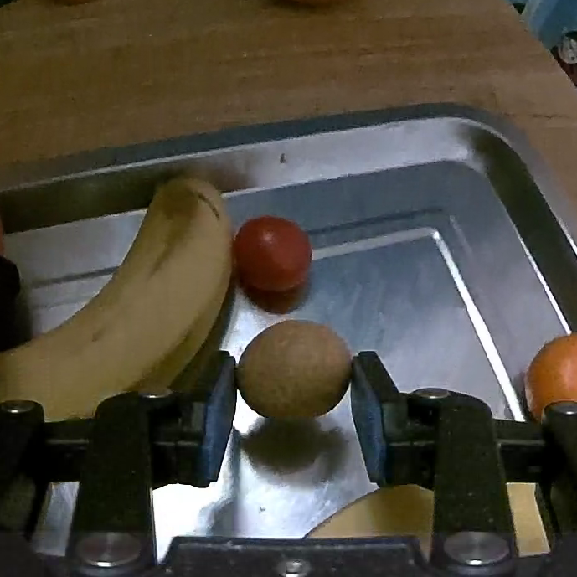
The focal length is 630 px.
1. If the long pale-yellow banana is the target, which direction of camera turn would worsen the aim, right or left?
Right.
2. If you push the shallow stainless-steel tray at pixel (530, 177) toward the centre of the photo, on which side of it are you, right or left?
Right.
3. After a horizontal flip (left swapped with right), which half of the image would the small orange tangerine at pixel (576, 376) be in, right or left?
Left.
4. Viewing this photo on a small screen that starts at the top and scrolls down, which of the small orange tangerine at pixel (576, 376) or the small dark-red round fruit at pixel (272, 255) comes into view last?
The small orange tangerine.
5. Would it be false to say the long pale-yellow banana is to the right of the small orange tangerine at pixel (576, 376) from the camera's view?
Yes.
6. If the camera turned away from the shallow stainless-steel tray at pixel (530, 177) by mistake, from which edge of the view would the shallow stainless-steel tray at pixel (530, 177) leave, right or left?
Right.
